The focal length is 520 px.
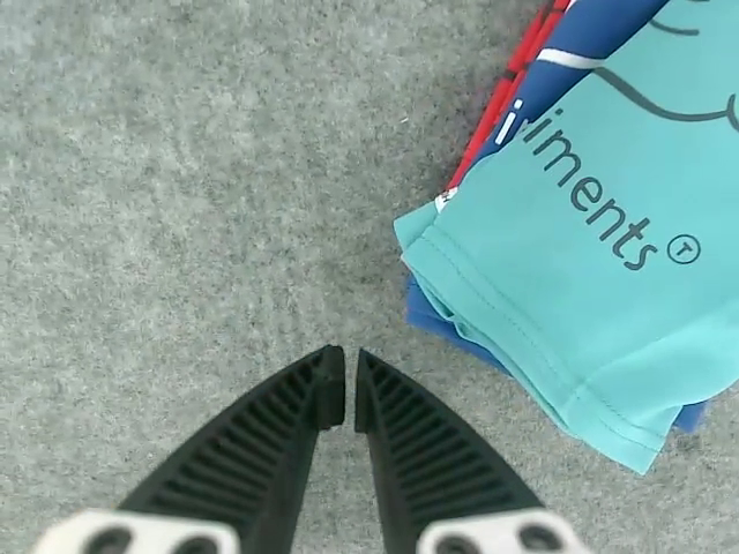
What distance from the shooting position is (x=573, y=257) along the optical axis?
0.657 ft

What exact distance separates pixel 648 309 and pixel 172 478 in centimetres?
18.3

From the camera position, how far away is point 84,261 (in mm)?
235

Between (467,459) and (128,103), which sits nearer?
(467,459)

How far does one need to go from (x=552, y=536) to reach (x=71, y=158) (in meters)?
0.23

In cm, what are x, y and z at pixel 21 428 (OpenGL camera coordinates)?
(-17.6, -7.4, -25.5)

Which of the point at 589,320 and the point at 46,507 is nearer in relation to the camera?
the point at 589,320

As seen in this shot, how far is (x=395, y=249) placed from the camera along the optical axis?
241 mm

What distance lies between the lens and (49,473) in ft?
0.86

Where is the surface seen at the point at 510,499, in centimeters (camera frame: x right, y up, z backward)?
(2.1, -3.5, -8.4)

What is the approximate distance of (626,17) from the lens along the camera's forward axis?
0.620 ft

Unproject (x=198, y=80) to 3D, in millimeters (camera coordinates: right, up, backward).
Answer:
(-76, 82, -217)

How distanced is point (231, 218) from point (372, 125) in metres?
0.07

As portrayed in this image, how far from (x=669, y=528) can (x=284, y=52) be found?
31.5 centimetres

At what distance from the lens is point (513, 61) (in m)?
0.22

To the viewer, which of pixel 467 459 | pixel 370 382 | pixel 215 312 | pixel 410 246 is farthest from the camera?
pixel 215 312

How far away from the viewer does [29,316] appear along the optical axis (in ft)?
0.79

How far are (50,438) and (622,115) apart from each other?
0.29 m

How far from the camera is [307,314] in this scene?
0.25 m

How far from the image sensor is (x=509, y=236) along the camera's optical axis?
19.3 centimetres

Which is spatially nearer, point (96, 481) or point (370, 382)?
point (370, 382)

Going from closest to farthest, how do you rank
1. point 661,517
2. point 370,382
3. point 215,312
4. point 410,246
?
point 370,382
point 410,246
point 215,312
point 661,517

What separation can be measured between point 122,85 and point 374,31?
0.11 meters
